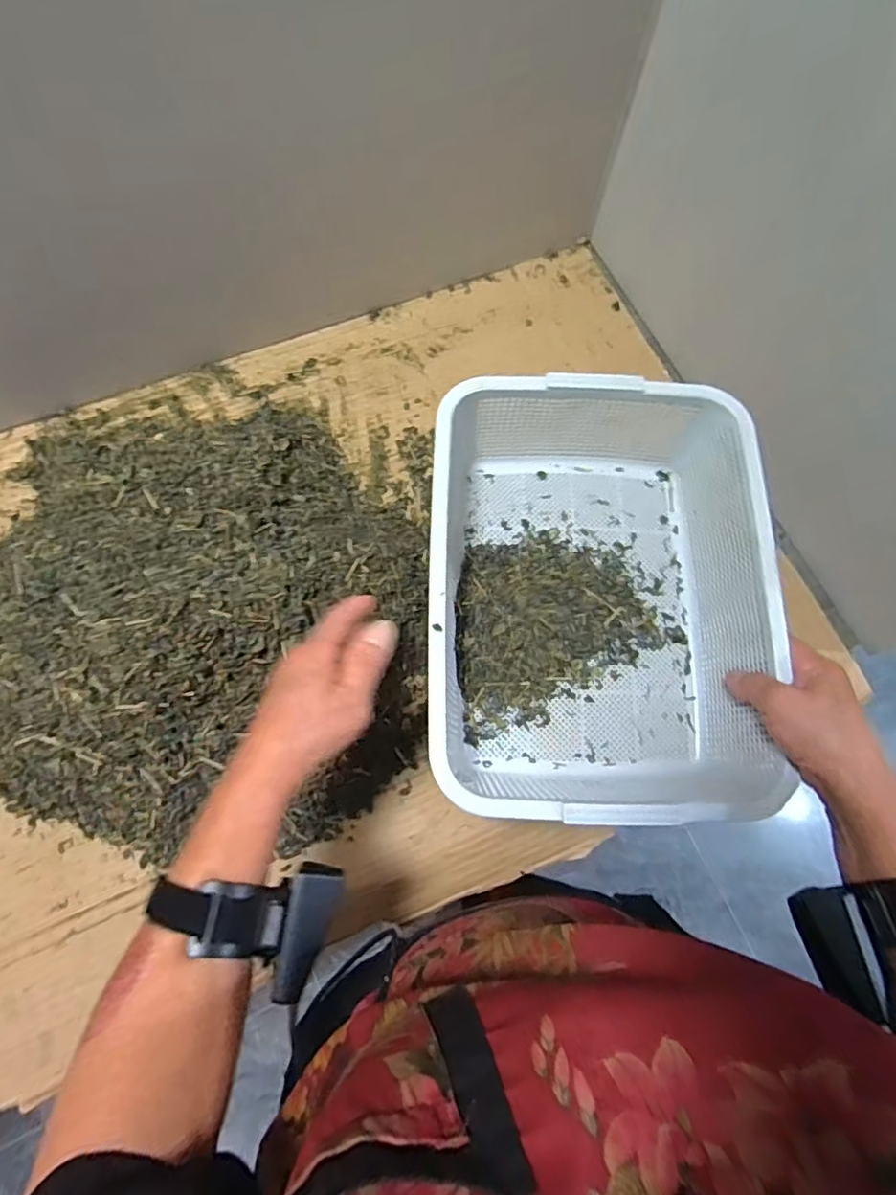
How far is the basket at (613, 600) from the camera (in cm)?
50.4
